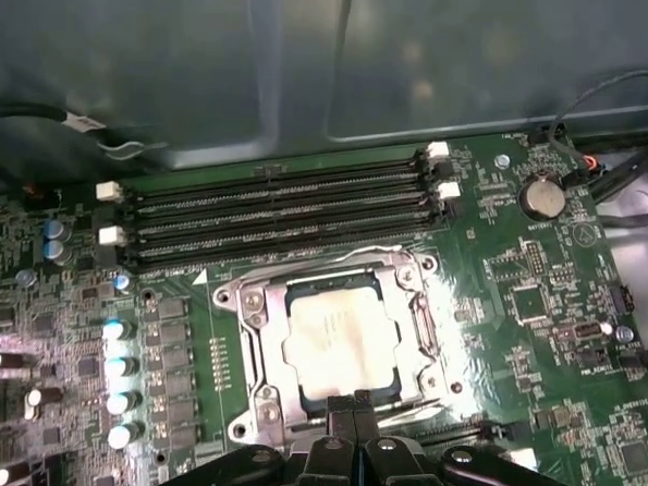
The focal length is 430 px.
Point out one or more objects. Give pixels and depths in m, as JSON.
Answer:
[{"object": "cpu cover", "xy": [339, 343], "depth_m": 0.182}]

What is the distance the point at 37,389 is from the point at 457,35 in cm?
20.1

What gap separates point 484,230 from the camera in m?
0.210

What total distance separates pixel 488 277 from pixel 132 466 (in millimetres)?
173

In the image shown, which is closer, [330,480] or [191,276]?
[330,480]

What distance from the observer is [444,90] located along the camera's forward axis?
18.2cm

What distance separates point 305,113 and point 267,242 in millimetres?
59

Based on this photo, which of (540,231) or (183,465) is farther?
(540,231)

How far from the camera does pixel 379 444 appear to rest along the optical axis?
114 mm

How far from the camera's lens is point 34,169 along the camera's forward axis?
0.181 m

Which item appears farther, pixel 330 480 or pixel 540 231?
pixel 540 231

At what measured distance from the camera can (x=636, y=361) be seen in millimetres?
194

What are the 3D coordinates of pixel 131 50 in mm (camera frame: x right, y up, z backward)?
(-60, 60, -134)

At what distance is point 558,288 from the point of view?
8.11 inches

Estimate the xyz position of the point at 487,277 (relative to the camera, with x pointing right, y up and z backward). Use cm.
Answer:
(7.7, -1.6, -20.4)

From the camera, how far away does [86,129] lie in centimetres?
16.4

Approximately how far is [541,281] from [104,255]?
19.7cm

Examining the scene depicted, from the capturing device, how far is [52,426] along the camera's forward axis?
0.559ft
